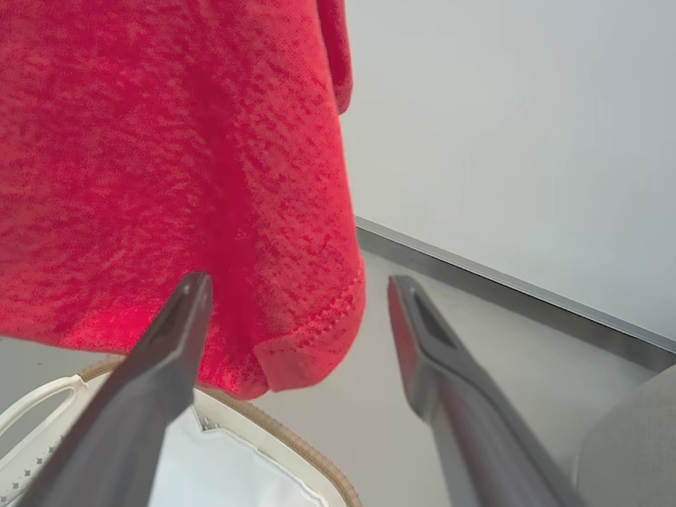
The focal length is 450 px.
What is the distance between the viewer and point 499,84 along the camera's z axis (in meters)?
0.534

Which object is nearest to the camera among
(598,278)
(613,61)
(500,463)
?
(500,463)

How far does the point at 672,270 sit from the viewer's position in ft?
1.912

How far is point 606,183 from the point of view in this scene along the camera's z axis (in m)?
0.552

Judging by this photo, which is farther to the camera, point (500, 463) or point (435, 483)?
point (435, 483)

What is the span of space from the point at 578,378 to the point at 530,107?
1.254 ft

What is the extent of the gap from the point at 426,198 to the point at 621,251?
24.7 centimetres

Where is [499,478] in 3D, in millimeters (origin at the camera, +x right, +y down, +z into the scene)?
(22, 31, 64)

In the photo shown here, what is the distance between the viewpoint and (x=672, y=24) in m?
0.445

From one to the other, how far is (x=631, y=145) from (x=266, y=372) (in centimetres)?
53.7

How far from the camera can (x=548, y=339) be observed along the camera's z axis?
0.702 metres

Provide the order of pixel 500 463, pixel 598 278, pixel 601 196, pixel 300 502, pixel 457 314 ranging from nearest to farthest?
pixel 500 463
pixel 300 502
pixel 601 196
pixel 598 278
pixel 457 314

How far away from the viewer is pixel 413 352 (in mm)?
88

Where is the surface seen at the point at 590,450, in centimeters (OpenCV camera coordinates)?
(22.8, 17.9, 42.7)

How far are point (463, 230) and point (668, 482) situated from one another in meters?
0.397

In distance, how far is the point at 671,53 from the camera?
0.460 m

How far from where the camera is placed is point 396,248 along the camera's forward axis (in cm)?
79.8

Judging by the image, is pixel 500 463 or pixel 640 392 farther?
pixel 640 392

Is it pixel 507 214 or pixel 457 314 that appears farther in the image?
pixel 457 314

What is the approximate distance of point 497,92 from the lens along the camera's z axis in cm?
53.9

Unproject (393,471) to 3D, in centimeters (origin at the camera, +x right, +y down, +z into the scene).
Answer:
(6.3, 24.8, 51.5)

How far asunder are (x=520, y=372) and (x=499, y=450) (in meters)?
0.638
